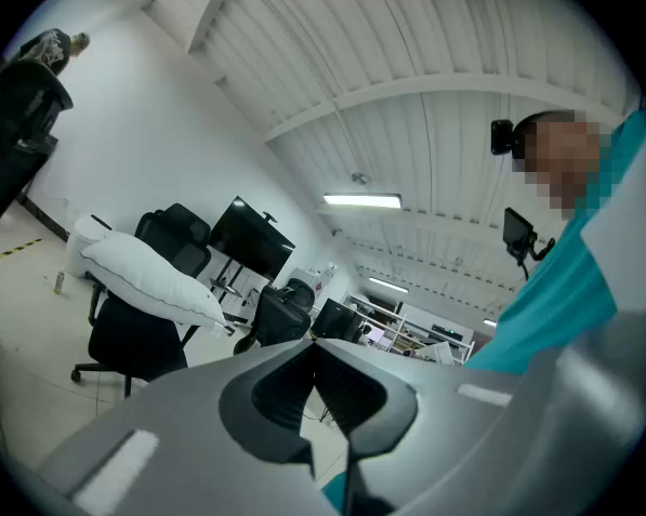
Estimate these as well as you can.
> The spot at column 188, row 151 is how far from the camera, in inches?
57.0 inches
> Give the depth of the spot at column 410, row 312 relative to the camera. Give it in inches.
220.2 inches
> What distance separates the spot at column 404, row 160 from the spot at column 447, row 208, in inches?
32.8 inches
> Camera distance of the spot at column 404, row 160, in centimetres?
160.0 centimetres
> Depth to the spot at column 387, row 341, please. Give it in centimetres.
352.3 centimetres
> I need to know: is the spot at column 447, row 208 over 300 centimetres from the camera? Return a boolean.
False
